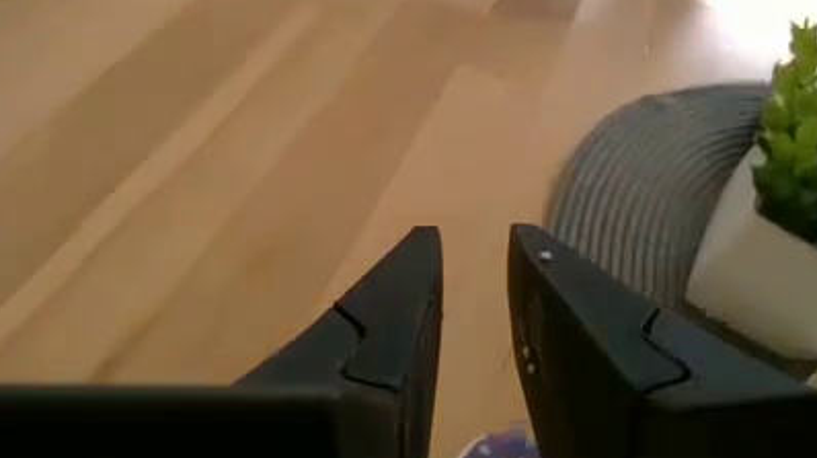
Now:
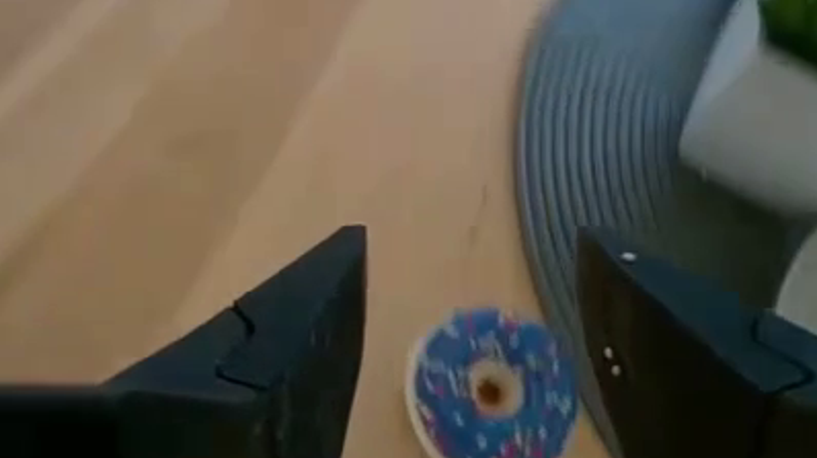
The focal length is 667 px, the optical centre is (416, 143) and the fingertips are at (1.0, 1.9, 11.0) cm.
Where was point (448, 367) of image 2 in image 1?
out of view
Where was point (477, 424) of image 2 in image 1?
out of view
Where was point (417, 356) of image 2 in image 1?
out of view
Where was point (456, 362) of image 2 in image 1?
out of view
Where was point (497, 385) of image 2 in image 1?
out of view
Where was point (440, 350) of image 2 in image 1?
out of view
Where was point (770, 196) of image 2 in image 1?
[773, 340]
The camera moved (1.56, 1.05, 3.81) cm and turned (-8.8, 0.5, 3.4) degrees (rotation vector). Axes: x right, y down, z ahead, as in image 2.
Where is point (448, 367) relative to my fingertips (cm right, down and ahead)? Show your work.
Match in image 1: out of view, so can't triangulate
Depth by eye ≈ 18.5 cm
Right of the camera = (x − centre x) × depth ÷ focal length = (448 − 416) × 18.5 ÷ 667 = 0.9 cm
Down from the camera = (y − centre y) × depth ÷ focal length = (367 − 143) × 18.5 ÷ 667 = 6.2 cm
From the fingertips = (right, down, depth) − fingertips = (0.9, 6.2, 18.5) − (1.0, 1.9, 11.0) = (-0.1, 4.3, 7.5) cm
Is that point where the fingertips would close? no
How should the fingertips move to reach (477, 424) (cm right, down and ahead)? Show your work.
Match in image 1: out of view, so can't triangulate
Depth by eye ≈ 18.1 cm
Right of the camera = (x − centre x) × depth ÷ focal length = (477 − 416) × 18.1 ÷ 667 = 1.7 cm
Down from the camera = (y − centre y) × depth ÷ focal length = (424 − 143) × 18.1 ÷ 667 = 7.6 cm
From the fingertips = (right, down, depth) − fingertips = (1.7, 7.6, 18.1) − (1.0, 1.9, 11.0) = (0.7, 5.7, 7.1) cm
Is that point where the fingertips would close? no
